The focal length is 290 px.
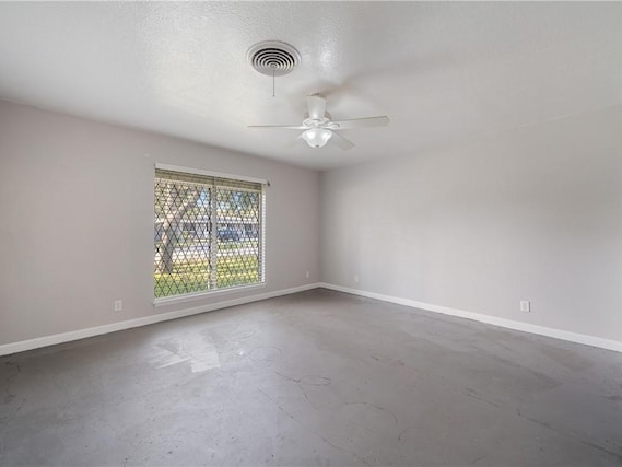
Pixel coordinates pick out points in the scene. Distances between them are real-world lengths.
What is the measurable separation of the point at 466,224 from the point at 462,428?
9.34ft

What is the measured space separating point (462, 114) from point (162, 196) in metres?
3.69

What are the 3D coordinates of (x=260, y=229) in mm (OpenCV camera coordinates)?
(-871, -75, 5036)

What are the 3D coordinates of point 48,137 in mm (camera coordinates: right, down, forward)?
(-2684, -983, 2926)

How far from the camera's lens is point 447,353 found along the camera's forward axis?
9.58 feet

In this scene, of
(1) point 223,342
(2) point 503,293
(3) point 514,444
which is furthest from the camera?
(2) point 503,293

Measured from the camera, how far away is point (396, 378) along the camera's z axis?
2.41 m

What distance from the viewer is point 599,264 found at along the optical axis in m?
3.12

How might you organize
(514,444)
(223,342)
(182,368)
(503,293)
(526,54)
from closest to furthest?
(514,444) → (526,54) → (182,368) → (223,342) → (503,293)

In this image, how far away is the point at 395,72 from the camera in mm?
2292

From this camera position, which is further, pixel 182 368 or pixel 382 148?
pixel 382 148

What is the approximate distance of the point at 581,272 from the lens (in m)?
3.22

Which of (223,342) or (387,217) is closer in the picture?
(223,342)

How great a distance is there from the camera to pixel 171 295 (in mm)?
3891

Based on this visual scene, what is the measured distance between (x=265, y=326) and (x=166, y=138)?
272cm

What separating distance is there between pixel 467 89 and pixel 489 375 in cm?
243

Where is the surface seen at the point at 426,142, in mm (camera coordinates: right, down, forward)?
(1584, -1246, 4106)

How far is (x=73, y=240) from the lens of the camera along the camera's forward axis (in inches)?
121

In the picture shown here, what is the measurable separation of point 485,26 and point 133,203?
147 inches

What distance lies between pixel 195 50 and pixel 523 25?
2061mm

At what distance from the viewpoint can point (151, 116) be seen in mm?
3095

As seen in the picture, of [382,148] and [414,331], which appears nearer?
[414,331]

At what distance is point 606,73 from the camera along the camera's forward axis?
2.38 m
